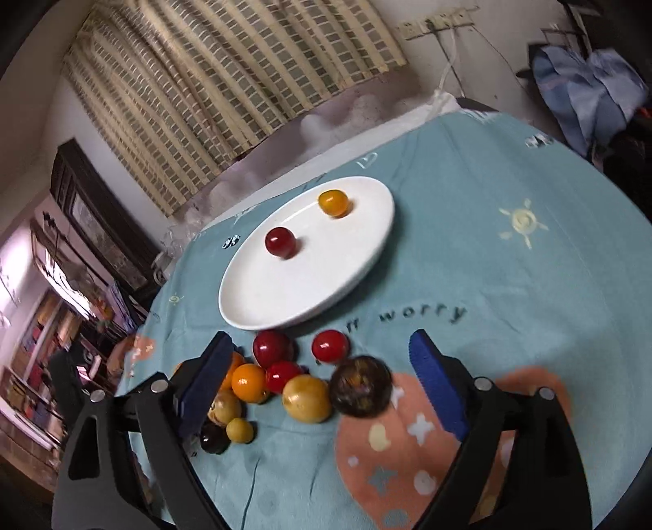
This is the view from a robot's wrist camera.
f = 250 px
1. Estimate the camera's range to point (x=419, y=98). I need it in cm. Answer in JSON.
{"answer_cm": 81.6}
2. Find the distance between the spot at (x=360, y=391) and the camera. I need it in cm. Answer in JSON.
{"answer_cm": 14.6}
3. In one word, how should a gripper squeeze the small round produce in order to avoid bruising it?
Gently
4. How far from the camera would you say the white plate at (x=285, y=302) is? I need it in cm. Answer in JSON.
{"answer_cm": 28.2}
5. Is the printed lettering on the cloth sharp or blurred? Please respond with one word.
Sharp
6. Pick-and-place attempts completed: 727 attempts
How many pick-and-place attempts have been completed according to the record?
727 attempts
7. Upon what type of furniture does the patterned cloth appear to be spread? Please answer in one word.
Table
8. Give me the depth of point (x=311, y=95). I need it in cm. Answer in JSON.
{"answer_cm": 79.1}
